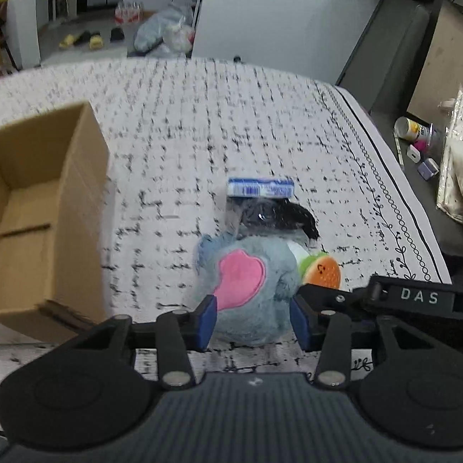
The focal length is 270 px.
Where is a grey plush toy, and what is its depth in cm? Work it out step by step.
Pixel: (248, 256)
Endpoints: (242, 343), (250, 236)
Span in pixels = √((250 − 242)² + (343 − 236)²) = 107 px
True span ≈ 8.2 cm
Distance = focal length × true span / span in pixels = 270 × 8.2 / 107 = 20.7 cm
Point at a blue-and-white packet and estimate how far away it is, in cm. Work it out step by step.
Pixel: (260, 187)
Endpoints: (227, 188), (294, 189)
Span in pixels = √((294 − 227)² + (189 − 188)²) = 67 px
True span ≈ 7.1 cm
Distance = focal length × true span / span in pixels = 270 × 7.1 / 67 = 28.6 cm
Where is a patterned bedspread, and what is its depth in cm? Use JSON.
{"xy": [223, 125], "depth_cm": 38.0}
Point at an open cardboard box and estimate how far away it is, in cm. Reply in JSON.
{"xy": [84, 171], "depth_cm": 17.7}
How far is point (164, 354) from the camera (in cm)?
7.0
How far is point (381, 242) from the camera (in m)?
0.34
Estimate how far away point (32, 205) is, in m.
0.22
